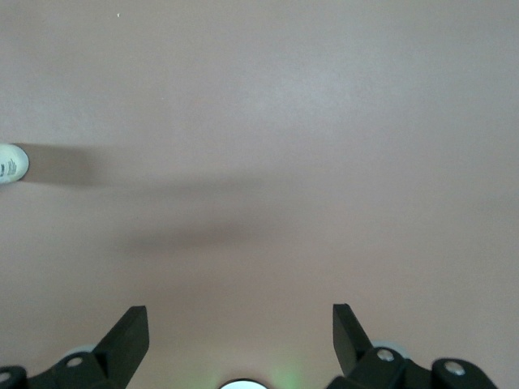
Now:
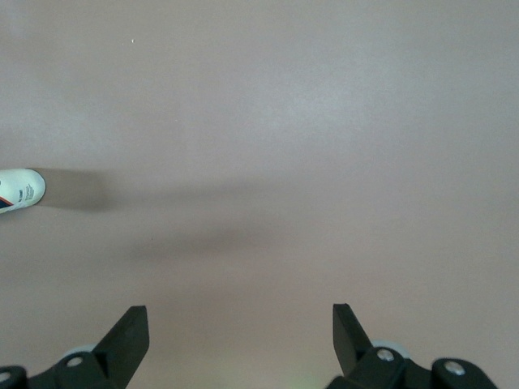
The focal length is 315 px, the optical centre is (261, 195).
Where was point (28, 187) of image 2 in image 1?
[11, 162]
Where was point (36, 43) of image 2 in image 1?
[16, 12]
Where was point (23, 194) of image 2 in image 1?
[6, 168]
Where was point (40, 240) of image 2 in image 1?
[24, 216]
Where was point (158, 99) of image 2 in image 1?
[144, 75]
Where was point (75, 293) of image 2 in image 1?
[60, 271]
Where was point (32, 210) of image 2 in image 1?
[15, 185]
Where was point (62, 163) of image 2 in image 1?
[45, 138]
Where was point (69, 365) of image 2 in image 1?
on the gripper
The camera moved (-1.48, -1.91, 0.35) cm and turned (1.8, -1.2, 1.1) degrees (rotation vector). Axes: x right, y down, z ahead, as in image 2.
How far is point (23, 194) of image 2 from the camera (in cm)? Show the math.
In image 1: (6, 168)
Lens distortion: small
Corrected for the turn = (6, 168) rotated by (-1.8, 1.2, -1.1) degrees = (17, 183)
Shift in y = 183 - 194 = -11 px
Pixels from centre = 183 - 195 = -12 px
Depth = (focal length * move down - pixels from centre * move ahead) / shift = (315 * (-1.91) - (-12) * 0.35) / (-11) = (-601.65 - (-4.2)) / (-11) = -597.45 / (-11) = 54.3 cm
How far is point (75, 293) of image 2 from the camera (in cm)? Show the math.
In image 1: (60, 271)
Lens distortion: small
Corrected for the turn = (60, 271) rotated by (-1.8, 1.2, -1.1) degrees = (69, 284)
Shift in y = 284 - 293 = -9 px, too small to triangulate
Depth by eye ~ 64.7 cm
